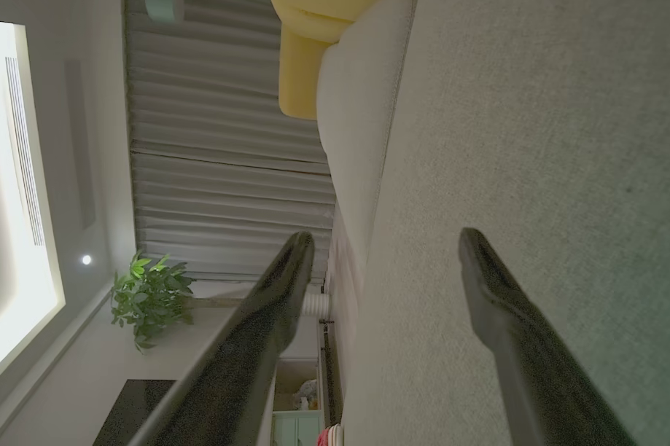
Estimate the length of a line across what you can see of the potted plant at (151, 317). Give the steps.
Actual size: about 73.0 cm
Edge pixels: (151, 347), (152, 265)
Apparent size = sqrt((152 - 151)^2 + (347 - 265)^2) = 82 px
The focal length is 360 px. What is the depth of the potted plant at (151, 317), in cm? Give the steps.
Distance from the camera = focal length * actual size / apparent size = 360 * 73.0 / 82 = 320.5 cm
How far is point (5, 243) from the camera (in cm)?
250.4
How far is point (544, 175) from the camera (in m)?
0.15
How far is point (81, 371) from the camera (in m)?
2.78
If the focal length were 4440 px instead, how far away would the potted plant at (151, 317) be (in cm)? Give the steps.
Distance from the camera = focal length * actual size / apparent size = 4440 * 73.0 / 82 = 3952.7 cm
